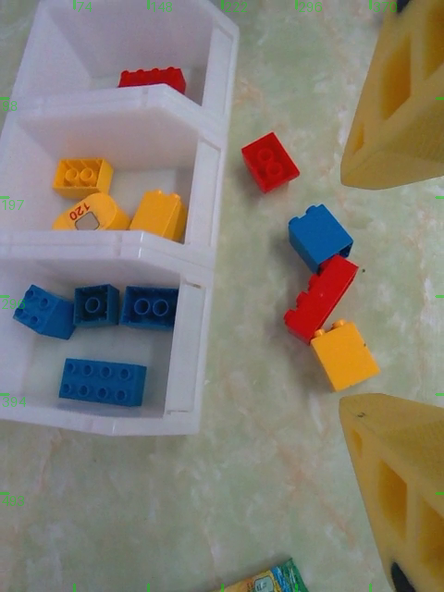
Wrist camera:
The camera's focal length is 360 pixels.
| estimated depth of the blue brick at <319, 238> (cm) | 26.9 |
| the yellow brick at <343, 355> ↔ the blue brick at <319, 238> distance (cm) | 8.7 |
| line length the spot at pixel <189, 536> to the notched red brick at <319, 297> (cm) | 19.8 |
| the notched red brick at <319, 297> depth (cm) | 25.8 |
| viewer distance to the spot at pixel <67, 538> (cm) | 28.1 |
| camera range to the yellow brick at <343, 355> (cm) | 24.4 |
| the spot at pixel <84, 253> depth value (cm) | 25.2 |
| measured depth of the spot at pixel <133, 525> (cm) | 27.3 |
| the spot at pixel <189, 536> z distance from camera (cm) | 26.3 |
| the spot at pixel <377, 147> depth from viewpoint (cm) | 6.9 |
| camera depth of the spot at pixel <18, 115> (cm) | 30.0 |
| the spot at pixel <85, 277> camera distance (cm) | 29.5 |
